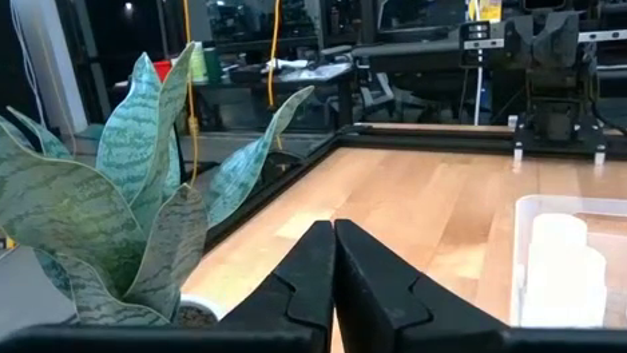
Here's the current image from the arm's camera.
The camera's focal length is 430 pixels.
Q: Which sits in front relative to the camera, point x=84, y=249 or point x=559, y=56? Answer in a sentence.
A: Point x=84, y=249 is in front.
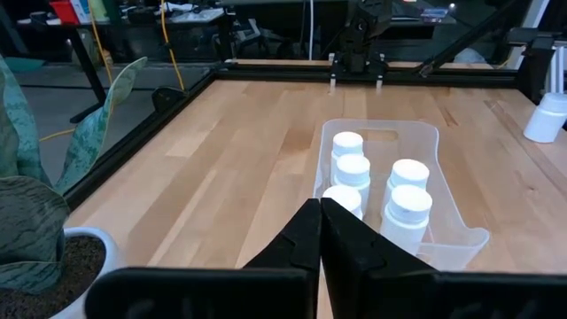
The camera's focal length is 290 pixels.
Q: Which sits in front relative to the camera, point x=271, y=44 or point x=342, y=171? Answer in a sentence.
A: Point x=342, y=171 is in front.
